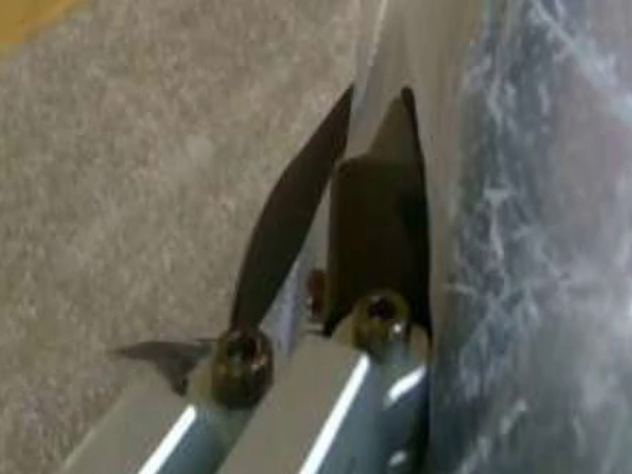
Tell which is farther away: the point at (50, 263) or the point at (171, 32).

the point at (171, 32)

